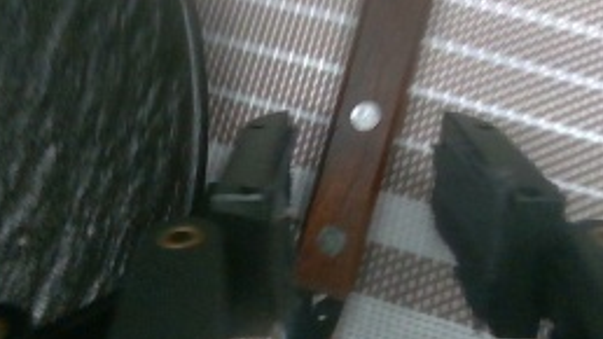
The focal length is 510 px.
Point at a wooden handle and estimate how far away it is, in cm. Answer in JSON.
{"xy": [379, 87], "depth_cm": 11.0}
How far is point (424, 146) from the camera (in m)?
0.12
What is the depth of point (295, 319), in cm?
10.6
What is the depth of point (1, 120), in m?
0.11
